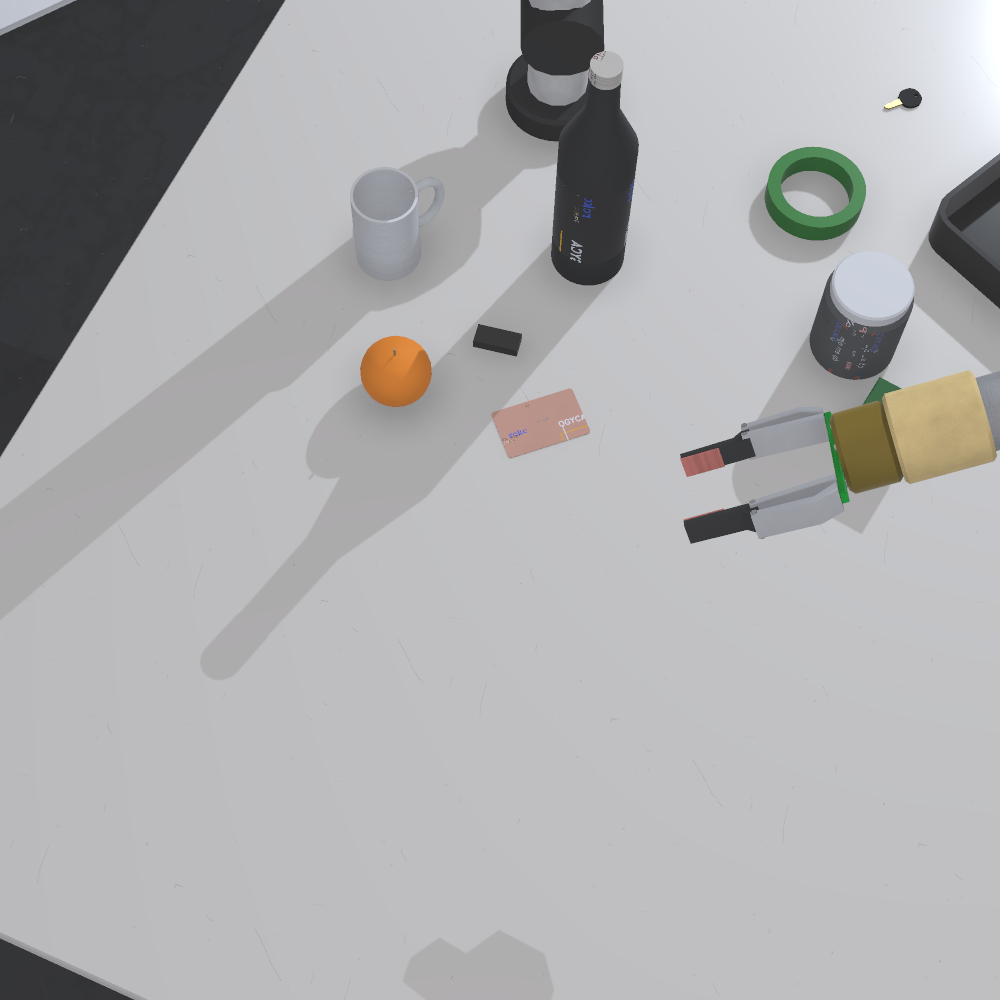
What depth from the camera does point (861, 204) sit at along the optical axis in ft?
6.114

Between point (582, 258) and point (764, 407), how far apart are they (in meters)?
0.236

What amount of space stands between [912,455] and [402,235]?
0.613 m

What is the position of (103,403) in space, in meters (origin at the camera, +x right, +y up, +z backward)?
(-0.393, 0.096, -1.775)

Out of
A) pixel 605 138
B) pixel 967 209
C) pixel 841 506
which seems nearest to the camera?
pixel 841 506

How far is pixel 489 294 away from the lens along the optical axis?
1837mm

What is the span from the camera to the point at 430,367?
68.97 inches

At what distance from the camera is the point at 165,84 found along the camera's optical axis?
279.4cm

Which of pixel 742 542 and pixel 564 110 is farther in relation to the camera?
pixel 564 110

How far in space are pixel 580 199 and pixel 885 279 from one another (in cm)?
30.2

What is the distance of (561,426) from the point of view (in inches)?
69.68

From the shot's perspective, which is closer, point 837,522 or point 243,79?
point 837,522

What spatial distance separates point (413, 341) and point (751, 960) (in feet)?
2.171

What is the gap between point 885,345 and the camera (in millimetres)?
1739

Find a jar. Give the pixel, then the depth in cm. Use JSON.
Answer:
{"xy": [862, 315], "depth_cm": 169.8}

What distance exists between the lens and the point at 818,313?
1.764 m

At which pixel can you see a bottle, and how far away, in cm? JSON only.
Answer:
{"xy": [595, 181], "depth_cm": 168.3}

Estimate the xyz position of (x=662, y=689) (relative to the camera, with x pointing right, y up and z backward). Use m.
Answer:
(0.150, -0.175, -1.651)

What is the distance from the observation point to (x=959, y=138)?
1932 millimetres
